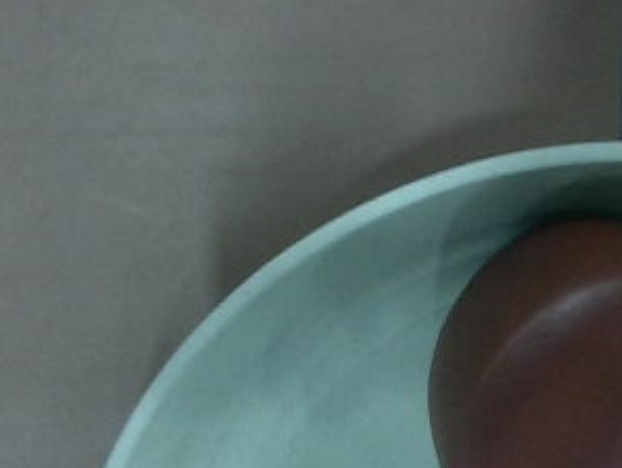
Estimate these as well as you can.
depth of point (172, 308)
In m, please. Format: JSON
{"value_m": 0.199}
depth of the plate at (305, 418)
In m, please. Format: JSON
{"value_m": 0.198}
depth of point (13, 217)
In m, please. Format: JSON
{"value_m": 0.196}
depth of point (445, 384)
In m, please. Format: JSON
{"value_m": 0.170}
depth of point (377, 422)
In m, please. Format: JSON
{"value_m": 0.199}
